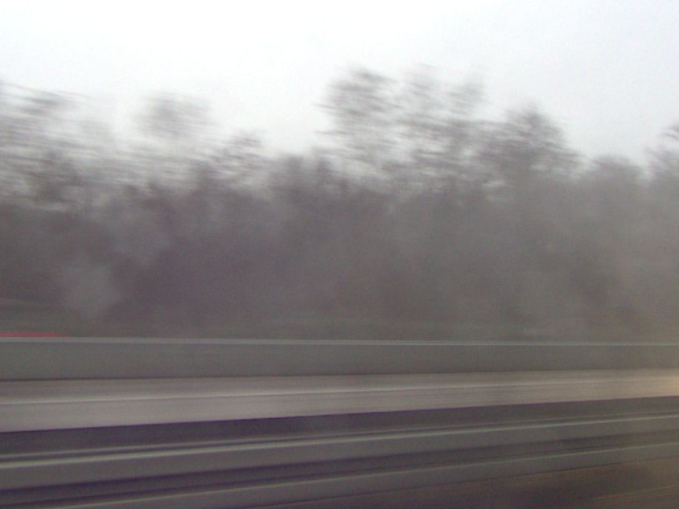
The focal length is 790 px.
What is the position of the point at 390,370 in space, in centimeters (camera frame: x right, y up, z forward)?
(29, -68, 489)

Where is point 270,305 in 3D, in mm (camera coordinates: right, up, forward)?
(-3405, -2371, 38693)

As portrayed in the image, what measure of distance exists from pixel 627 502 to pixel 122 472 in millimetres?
3636

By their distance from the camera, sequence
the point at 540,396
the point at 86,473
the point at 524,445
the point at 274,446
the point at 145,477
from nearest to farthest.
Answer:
the point at 86,473 < the point at 145,477 < the point at 274,446 < the point at 524,445 < the point at 540,396

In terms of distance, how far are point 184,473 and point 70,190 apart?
34.7m

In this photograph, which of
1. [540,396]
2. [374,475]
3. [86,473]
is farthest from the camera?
[540,396]

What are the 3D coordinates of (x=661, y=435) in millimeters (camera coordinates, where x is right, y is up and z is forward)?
(2273, -1261, 6100)

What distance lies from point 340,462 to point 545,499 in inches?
71.8

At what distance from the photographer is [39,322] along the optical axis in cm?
343

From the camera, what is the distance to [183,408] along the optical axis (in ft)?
14.6

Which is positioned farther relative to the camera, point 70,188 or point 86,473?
point 70,188

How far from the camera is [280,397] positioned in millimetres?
4370

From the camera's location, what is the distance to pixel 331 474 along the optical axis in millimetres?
4259

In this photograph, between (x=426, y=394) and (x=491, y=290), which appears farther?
(x=491, y=290)

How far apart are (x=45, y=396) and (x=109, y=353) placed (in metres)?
0.37

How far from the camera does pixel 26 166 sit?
32.8 meters

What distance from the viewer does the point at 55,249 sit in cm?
3288

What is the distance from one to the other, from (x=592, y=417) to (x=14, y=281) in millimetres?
28037

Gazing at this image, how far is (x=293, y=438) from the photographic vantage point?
422 cm

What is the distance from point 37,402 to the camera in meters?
3.58

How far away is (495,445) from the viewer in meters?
5.00

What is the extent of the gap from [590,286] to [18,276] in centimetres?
2804

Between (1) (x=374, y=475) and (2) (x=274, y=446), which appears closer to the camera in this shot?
(2) (x=274, y=446)
